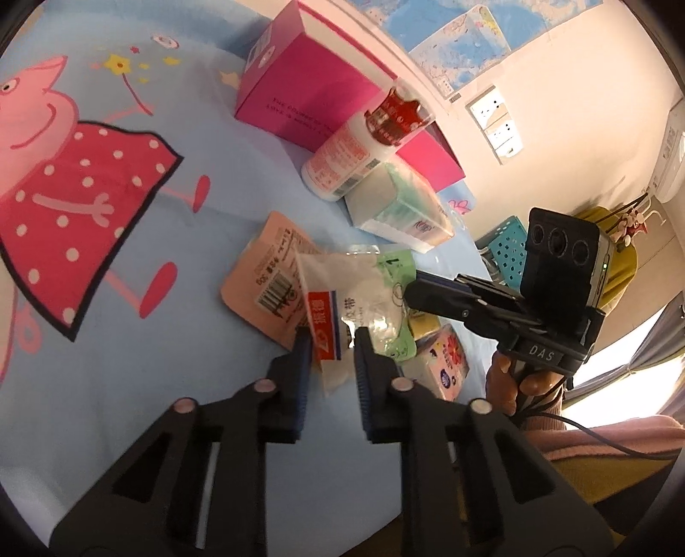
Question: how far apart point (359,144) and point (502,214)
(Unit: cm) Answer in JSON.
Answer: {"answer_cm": 86.5}

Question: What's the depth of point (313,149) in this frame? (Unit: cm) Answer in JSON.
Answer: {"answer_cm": 24.3}

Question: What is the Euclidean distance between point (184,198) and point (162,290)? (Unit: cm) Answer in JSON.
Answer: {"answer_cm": 5.5}

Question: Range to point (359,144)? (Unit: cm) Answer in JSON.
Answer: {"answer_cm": 17.4}

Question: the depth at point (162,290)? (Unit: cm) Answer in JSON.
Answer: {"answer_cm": 9.7}

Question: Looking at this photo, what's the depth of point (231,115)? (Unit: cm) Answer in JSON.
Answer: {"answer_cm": 18.4}

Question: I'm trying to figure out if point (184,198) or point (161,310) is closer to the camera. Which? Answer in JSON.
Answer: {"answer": "point (161,310)"}

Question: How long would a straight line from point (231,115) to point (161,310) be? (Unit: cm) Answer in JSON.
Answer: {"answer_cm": 17.4}

